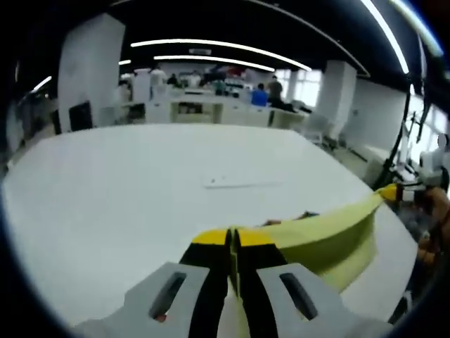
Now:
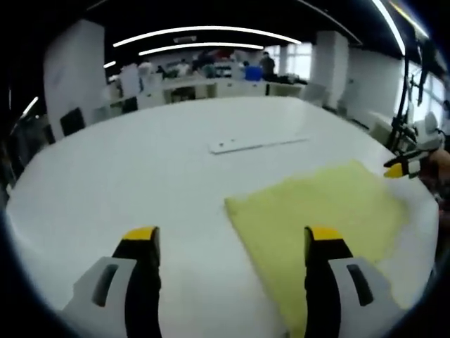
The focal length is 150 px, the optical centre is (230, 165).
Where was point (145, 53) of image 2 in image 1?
[160, 58]
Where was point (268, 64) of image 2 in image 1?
[276, 89]
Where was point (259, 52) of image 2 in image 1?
[269, 74]
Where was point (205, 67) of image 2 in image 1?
[215, 83]
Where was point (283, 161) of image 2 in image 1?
[263, 203]
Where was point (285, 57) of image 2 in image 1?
[294, 82]
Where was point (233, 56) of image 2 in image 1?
[243, 75]
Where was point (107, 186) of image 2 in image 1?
[112, 200]
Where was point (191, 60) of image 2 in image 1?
[203, 72]
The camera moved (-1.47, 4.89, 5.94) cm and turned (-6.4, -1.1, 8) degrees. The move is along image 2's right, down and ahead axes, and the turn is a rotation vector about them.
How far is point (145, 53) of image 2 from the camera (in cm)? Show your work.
In image 1: (160, 58)
Lens distortion: too large to triangulate
Depth by eye ≈ 389.4 cm
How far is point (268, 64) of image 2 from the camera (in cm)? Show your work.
In image 1: (276, 89)
Lens distortion: too large to triangulate
Depth by eye ≈ 380.7 cm
